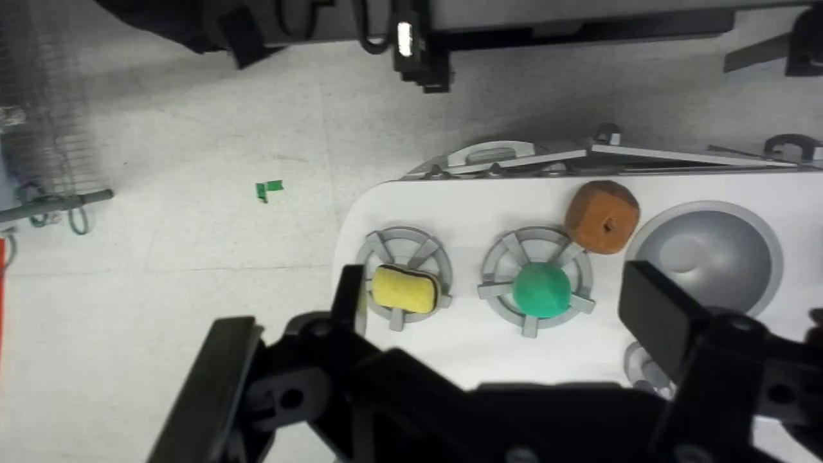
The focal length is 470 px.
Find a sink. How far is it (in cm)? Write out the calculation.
Position in the image: (719, 257)
Edges: (656, 216), (778, 287)
Apparent size = √((778 - 656)² + (287 - 216)²) = 141 px
Real size ≈ 15.6 cm
Distance from the camera = focal length × real size / apparent size = 470 × 15.6 / 141 = 52.0 cm
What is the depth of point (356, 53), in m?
1.087
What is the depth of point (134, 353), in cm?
144.7
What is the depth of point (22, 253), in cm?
146.9
